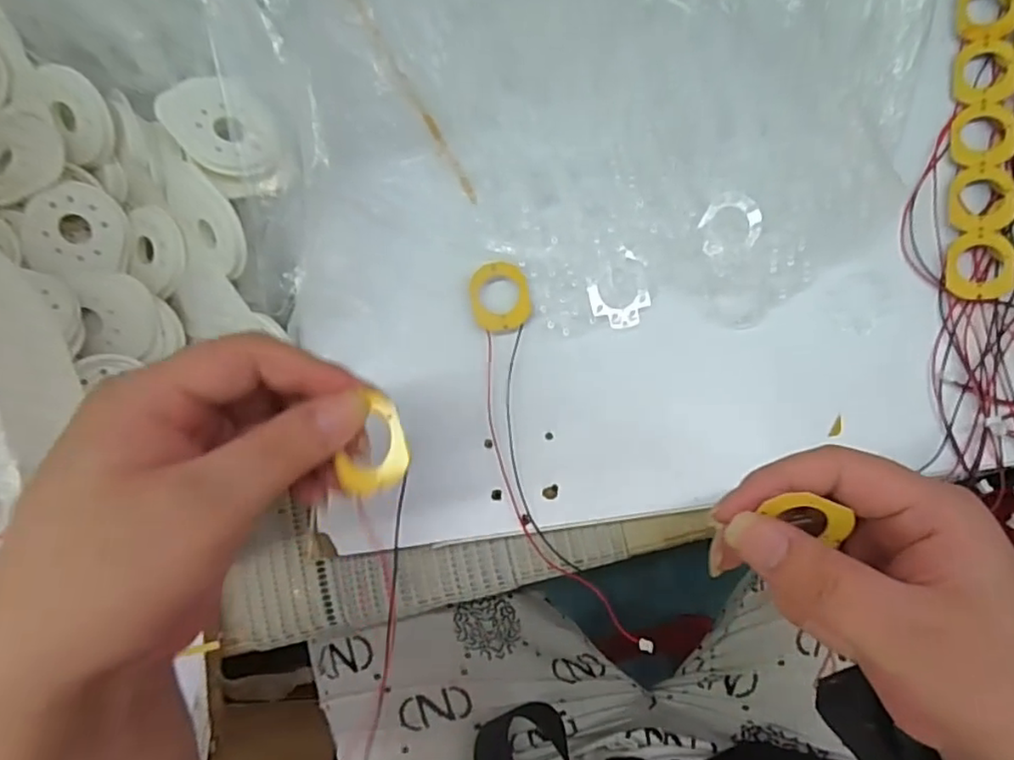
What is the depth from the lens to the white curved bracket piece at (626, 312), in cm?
33.8
